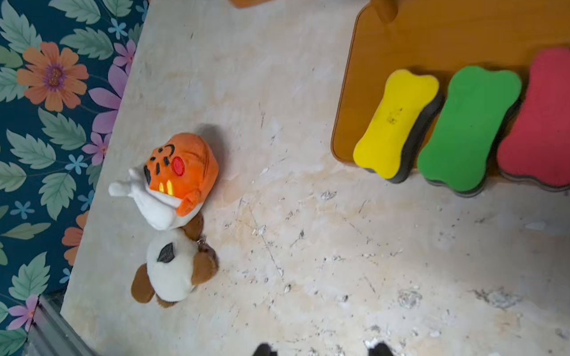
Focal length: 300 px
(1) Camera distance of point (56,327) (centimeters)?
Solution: about 51.3 cm
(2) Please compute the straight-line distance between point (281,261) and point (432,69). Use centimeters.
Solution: about 19.0 cm
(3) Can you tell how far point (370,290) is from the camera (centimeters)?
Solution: about 21.3 cm
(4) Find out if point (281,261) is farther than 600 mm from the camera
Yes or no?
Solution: no
